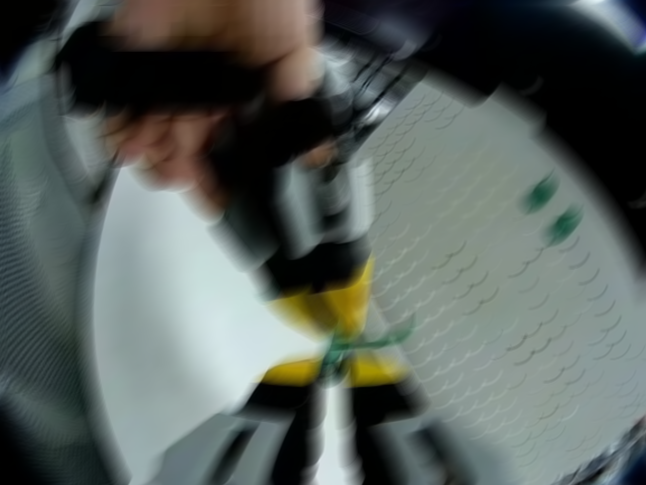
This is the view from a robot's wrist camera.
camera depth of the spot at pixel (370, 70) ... 3931 millimeters
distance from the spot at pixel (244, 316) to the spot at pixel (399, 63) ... 4885 millimeters
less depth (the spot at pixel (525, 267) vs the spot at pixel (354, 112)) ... The spot at pixel (525, 267)
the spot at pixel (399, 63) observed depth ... 3328 millimeters
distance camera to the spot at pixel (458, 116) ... 288 millimeters
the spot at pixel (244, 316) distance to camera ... 235 millimeters
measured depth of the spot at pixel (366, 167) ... 409 millimeters
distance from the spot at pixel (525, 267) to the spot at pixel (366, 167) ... 312 millimeters
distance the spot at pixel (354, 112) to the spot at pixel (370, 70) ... 2504 millimeters
